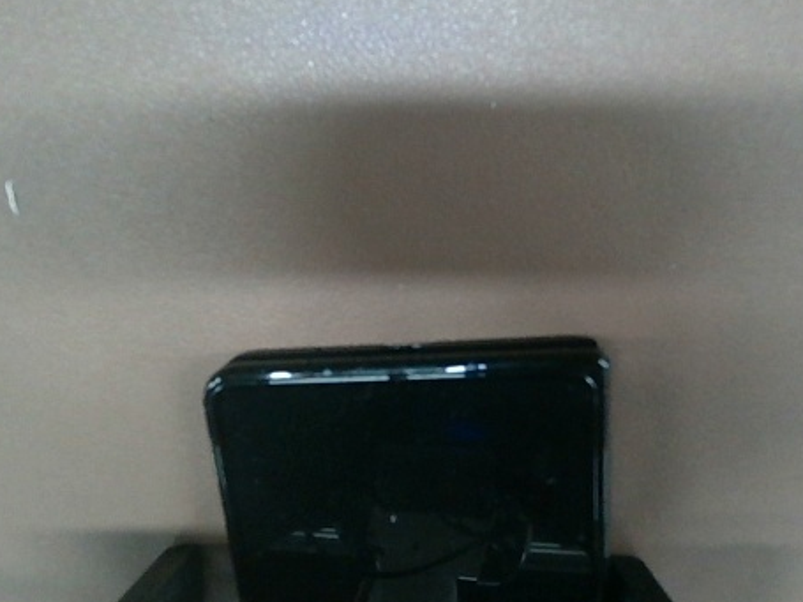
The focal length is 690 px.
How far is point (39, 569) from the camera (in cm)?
14.3
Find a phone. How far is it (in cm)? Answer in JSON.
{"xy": [413, 489], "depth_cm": 12.6}
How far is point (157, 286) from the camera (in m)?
0.124
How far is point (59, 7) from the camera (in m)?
0.110
